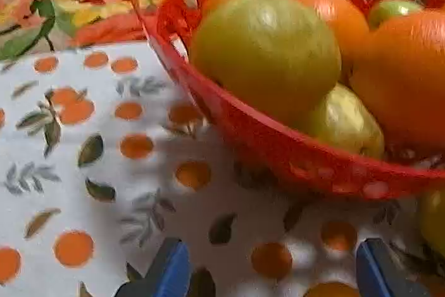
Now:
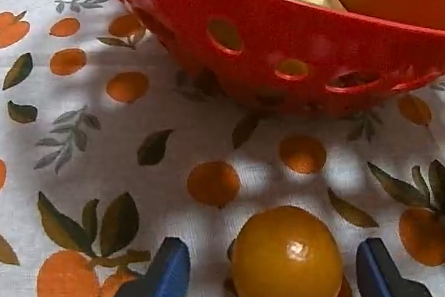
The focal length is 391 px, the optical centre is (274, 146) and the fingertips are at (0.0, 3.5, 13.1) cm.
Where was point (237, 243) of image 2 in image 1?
out of view
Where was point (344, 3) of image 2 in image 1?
[379, 120]
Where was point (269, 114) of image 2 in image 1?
[310, 203]
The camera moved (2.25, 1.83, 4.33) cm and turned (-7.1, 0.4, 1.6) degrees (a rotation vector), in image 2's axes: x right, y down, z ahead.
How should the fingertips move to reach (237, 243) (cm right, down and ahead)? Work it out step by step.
Same point in image 1: out of view, so can't triangulate
Depth ≈ 11.3 cm
Right of the camera = (x - centre x) * depth / focal length = (237 - 274) * 11.3 / 391 = -1.1 cm
Down from the camera = (y - centre y) * depth / focal length = (243 - 146) * 11.3 / 391 = 2.8 cm
From the fingertips = (right, down, depth) - fingertips = (-1.1, 2.8, 11.3) - (0.0, 3.5, 13.1) = (-1.1, -0.7, -1.8) cm
If I closed now, would that point be between the fingertips? maybe
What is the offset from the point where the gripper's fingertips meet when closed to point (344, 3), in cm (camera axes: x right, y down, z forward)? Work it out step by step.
Same point in image 1: (379, 120)
Lens distortion: too large to triangulate
Depth ≈ 14.7 cm
Right of the camera ≈ 2.8 cm
Down from the camera ≈ -5.7 cm
From the fingertips = (right, down, depth) - fingertips = (2.8, -5.7, 14.7) - (0.0, 3.5, 13.1) = (2.8, -9.2, 1.6) cm
If I closed now, would that point be between the fingertips? no
